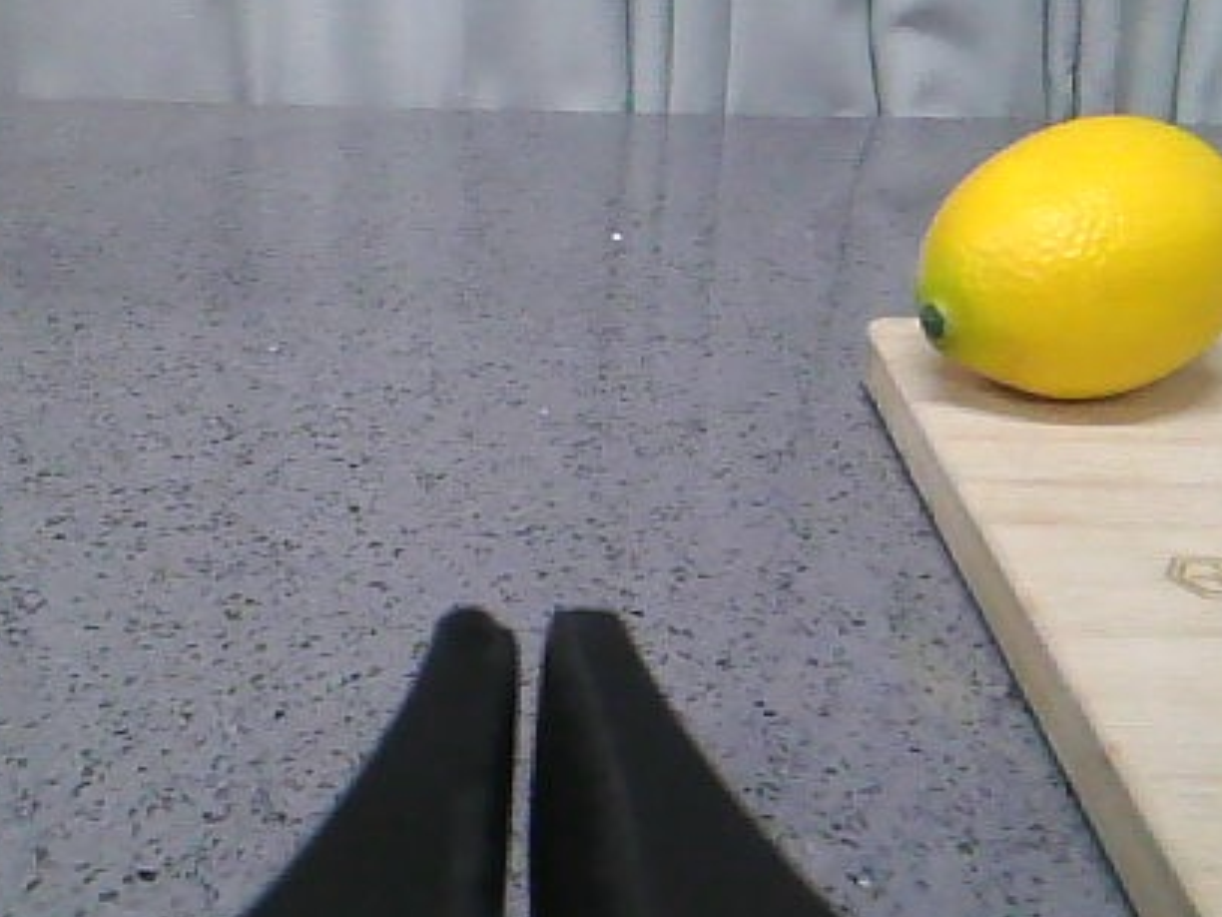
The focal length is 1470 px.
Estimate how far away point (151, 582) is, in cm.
31.3
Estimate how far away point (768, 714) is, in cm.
27.4
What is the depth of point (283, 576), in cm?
31.7
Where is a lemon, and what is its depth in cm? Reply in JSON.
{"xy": [1091, 253], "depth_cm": 33.6}
